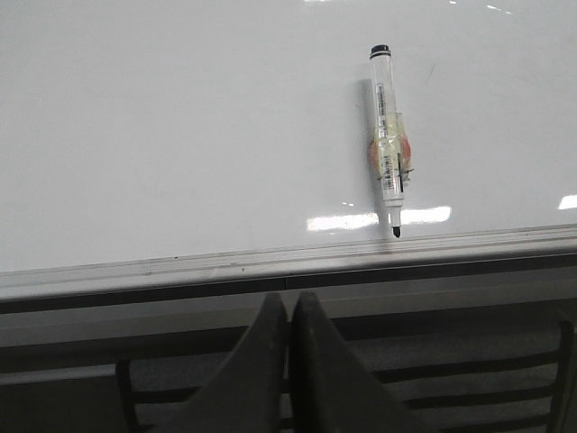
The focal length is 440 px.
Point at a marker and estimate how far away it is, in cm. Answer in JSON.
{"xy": [388, 139], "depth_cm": 30.8}
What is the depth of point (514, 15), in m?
0.350
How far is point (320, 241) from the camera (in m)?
0.322
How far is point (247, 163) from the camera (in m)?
0.329
